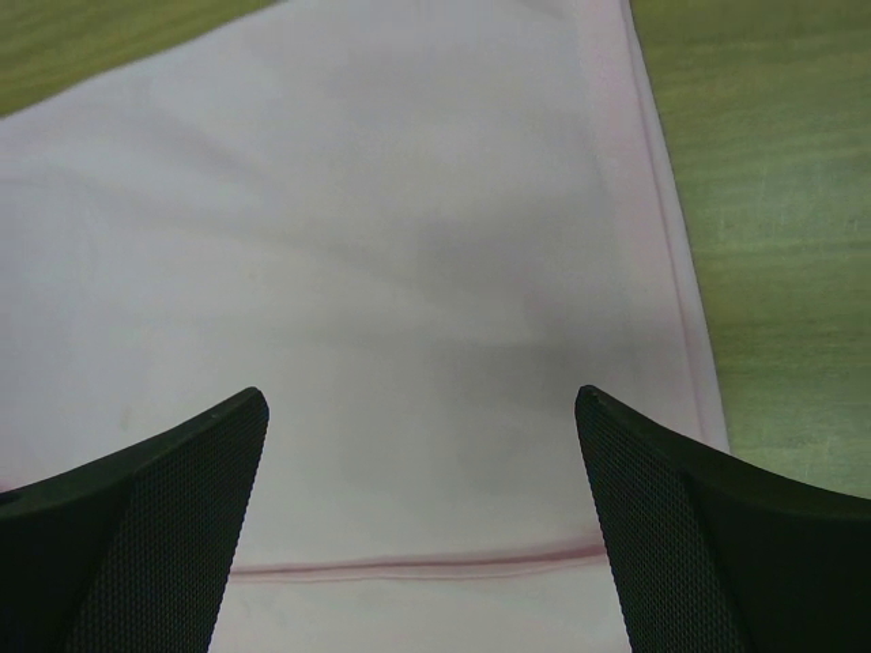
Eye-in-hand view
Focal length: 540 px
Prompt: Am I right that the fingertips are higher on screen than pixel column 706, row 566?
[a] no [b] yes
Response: [b]

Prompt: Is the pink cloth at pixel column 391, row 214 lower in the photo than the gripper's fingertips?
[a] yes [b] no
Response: [b]

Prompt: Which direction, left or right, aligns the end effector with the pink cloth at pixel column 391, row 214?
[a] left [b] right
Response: [a]

